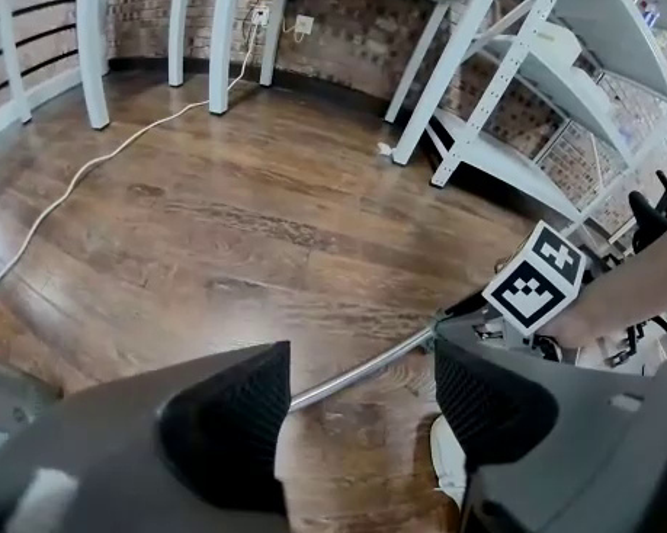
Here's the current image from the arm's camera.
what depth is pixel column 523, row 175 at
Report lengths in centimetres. 70.6 cm
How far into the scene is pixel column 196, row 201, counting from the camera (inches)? 17.7 in
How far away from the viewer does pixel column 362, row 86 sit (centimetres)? 96.9 cm
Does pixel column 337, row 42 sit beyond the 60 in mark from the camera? nope
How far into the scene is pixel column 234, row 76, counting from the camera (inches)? 38.1 in
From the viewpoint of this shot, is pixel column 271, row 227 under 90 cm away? yep
